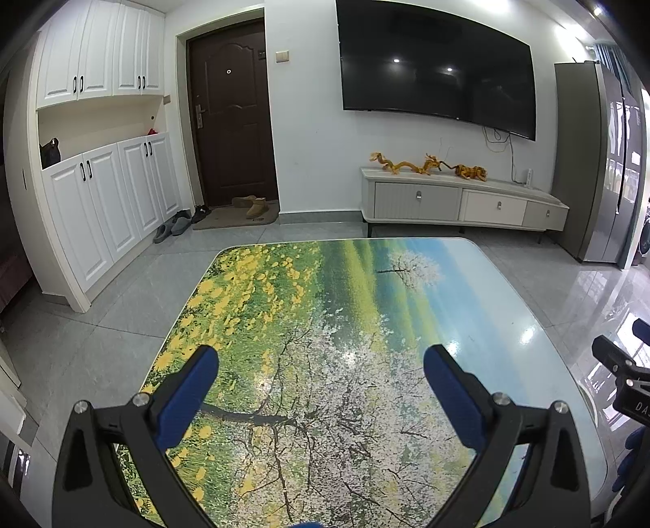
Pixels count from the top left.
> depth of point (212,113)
Around 190.3 cm.
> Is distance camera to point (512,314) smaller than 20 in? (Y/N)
Y.
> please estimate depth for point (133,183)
Around 145.5 cm.
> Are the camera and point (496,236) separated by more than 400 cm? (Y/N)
N.
